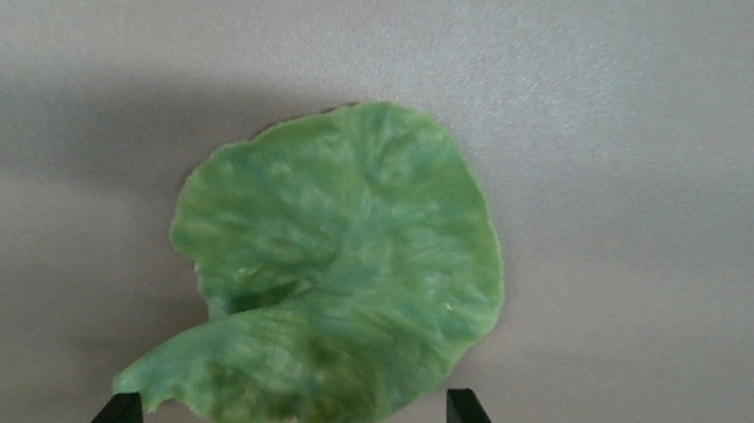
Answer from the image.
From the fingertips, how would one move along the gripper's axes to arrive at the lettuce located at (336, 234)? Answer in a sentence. The move is 1 inch to the right, 2 inches up and 1 inch forward.
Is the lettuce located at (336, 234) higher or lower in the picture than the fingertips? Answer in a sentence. The lettuce located at (336, 234) is higher in the picture.
